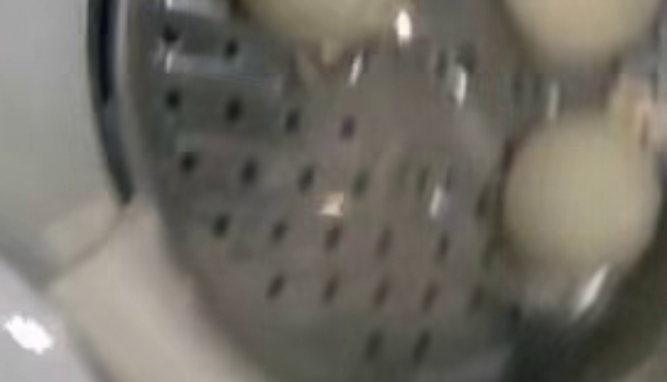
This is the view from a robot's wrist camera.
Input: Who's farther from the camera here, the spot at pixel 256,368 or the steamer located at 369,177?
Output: the steamer located at 369,177
